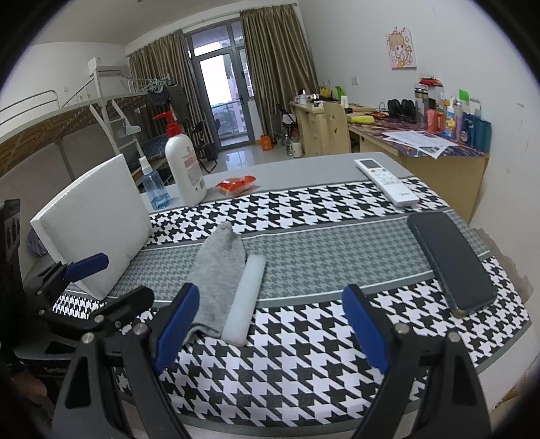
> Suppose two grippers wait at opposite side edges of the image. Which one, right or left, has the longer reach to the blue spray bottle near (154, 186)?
right
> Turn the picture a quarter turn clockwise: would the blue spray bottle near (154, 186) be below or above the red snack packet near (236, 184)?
above
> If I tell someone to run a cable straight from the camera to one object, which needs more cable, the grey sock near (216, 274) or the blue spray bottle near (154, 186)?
the blue spray bottle
